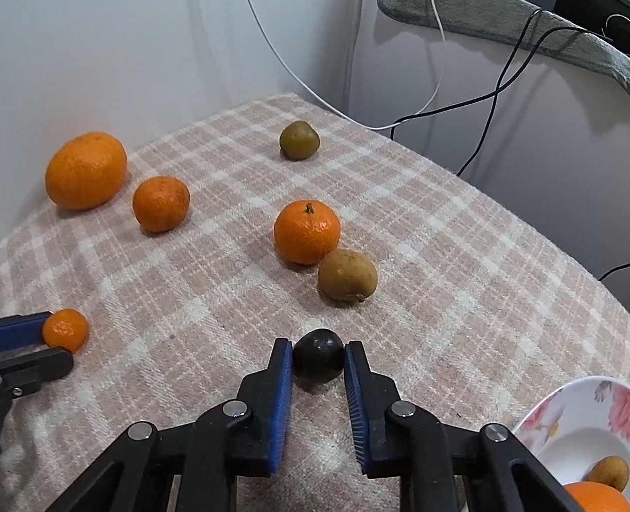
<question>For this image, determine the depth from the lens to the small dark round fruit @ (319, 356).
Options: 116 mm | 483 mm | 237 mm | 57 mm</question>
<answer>116 mm</answer>
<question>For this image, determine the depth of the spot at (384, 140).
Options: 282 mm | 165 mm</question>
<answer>282 mm</answer>
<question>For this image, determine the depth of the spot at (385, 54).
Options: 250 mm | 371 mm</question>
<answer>371 mm</answer>
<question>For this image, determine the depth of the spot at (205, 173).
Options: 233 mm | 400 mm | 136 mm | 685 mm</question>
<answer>233 mm</answer>
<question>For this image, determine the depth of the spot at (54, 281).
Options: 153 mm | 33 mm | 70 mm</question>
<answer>153 mm</answer>
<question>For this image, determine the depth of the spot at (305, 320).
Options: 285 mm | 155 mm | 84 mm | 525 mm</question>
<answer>155 mm</answer>
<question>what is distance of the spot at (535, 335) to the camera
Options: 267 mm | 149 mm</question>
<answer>149 mm</answer>
